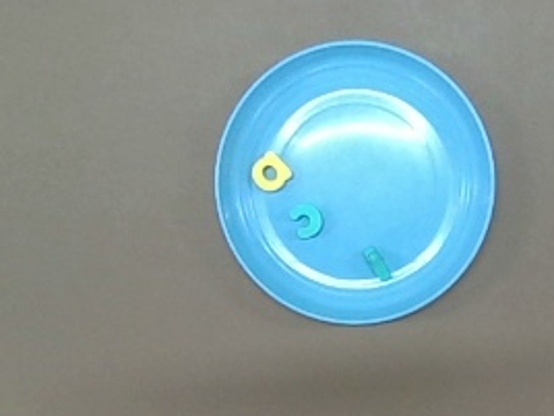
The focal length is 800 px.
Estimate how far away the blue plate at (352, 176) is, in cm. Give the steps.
True span ≈ 19.8 cm
Edges: (255, 83), (454, 282)
Span in the image = sqrt((454 - 255)^2 + (282 - 83)^2) = 281 px
Depth = focal length * true span / span in the image = 800 * 19.8 / 281 = 56.4 cm
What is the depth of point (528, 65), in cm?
57.0
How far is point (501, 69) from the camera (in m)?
0.572
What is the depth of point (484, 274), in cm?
59.7
